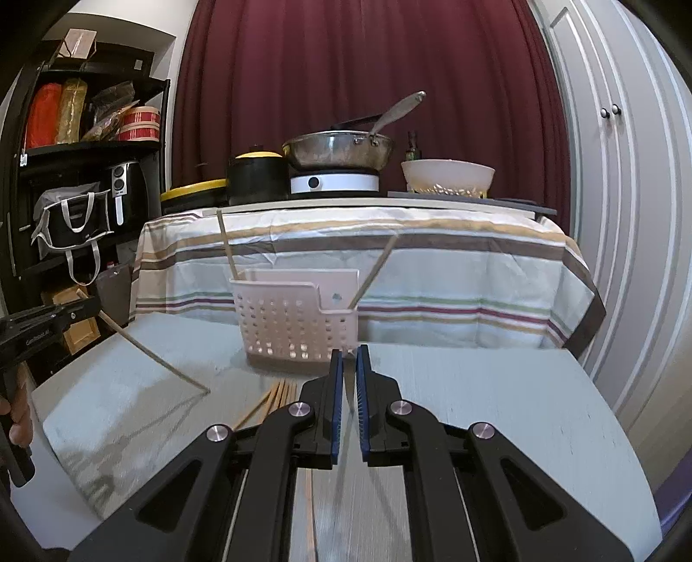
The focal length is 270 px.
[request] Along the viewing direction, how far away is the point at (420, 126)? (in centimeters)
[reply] 86
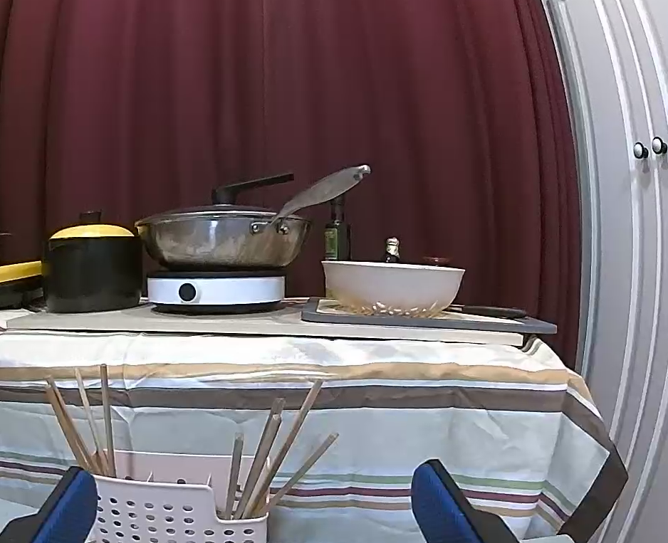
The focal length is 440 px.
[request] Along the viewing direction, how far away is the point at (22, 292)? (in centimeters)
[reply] 76
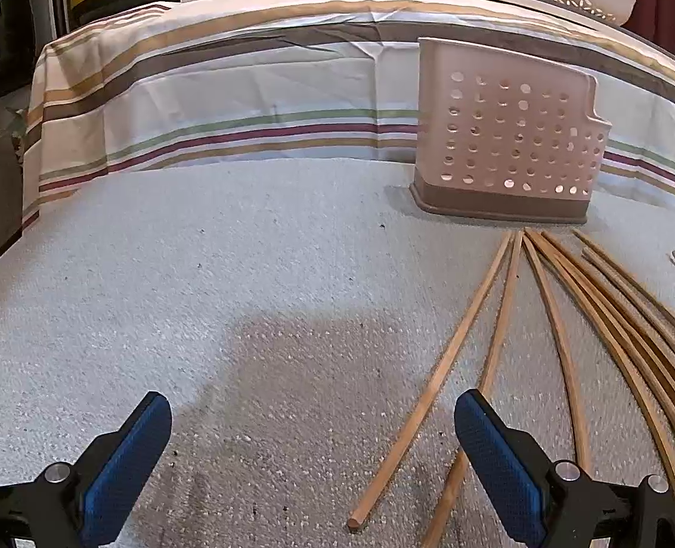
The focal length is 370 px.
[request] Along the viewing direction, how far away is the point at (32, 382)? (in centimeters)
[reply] 15
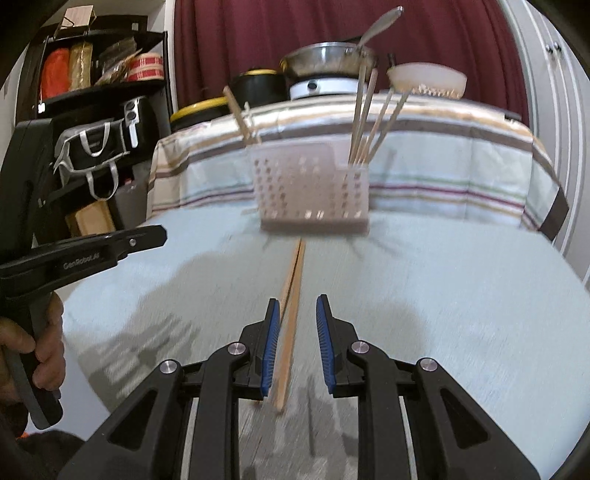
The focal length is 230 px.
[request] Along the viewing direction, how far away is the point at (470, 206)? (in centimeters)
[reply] 40
